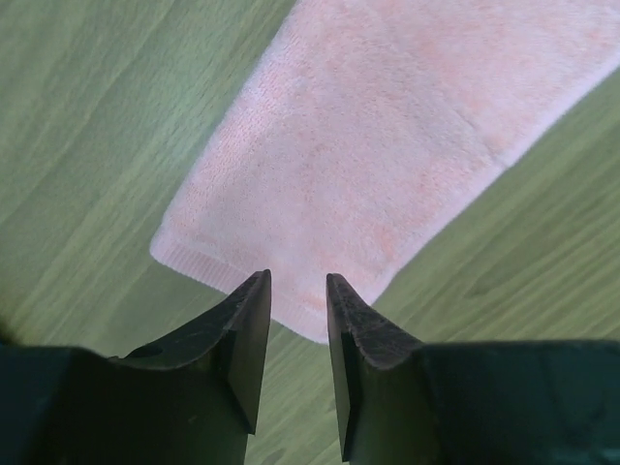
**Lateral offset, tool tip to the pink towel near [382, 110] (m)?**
0.040 m to the right

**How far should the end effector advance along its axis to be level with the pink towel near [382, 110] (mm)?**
81 mm

